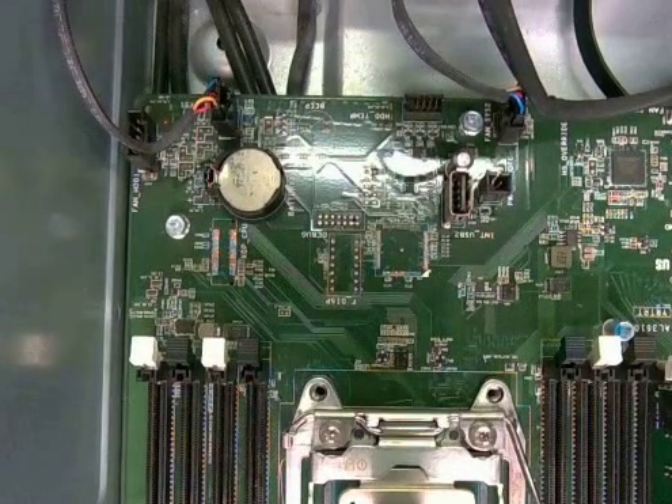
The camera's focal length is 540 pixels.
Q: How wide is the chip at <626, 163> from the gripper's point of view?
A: 1.1 cm
